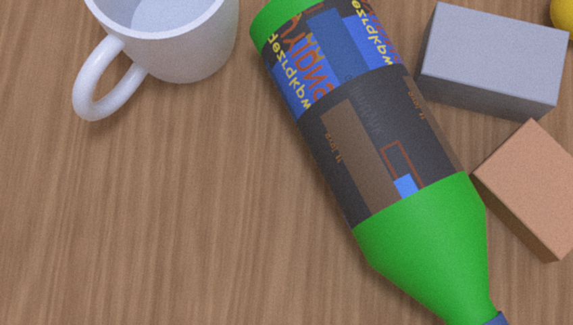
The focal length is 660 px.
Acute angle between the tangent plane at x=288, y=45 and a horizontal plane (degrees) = 40
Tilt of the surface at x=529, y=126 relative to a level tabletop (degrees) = 1
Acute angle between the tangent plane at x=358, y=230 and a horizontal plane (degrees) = 74
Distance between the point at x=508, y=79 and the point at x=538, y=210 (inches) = 2.8
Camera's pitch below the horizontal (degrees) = 77
